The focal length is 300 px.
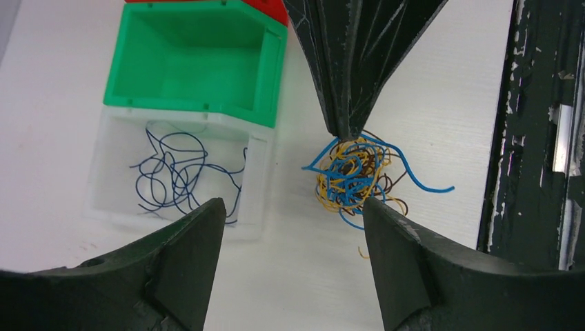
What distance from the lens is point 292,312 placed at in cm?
32.6

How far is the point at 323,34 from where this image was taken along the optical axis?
0.104 meters

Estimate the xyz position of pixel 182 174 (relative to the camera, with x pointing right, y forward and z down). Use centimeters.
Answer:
(-14.3, 37.1, 1.0)

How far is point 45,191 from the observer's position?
0.415 metres

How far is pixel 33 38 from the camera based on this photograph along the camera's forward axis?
46.0 cm

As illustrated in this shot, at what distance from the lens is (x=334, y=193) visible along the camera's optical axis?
295 millimetres

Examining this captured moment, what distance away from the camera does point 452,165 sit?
31.5cm

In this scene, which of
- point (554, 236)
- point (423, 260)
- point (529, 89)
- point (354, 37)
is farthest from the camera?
point (529, 89)

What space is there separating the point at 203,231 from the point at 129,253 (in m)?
0.032

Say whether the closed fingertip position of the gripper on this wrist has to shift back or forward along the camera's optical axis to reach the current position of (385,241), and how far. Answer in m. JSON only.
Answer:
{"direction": "back", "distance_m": 0.039}

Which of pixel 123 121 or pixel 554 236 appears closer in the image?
pixel 554 236

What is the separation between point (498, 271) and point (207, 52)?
15.96 inches

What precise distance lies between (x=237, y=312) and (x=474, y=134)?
32.6cm

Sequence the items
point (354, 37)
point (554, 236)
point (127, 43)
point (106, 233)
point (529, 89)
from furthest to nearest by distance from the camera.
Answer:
point (106, 233), point (127, 43), point (529, 89), point (554, 236), point (354, 37)

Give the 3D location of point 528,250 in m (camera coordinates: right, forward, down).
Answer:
(0.226, 0.288, 0.082)

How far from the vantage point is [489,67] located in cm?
32.1

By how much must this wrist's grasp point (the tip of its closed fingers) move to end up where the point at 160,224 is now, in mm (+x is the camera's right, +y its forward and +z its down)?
(-131, 140, 38)

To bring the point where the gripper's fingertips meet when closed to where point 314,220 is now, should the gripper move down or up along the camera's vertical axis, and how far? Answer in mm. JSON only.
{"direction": "down", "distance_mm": 42}

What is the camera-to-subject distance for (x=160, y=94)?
392 mm

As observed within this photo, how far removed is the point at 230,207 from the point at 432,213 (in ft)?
0.739

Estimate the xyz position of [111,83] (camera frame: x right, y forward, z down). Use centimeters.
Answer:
(-20.1, 32.0, -9.0)

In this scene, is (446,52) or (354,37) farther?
(446,52)

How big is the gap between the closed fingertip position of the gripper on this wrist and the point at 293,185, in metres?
0.197

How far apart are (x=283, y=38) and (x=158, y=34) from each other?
0.161m

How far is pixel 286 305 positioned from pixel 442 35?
350 millimetres

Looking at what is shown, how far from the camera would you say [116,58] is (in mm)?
325
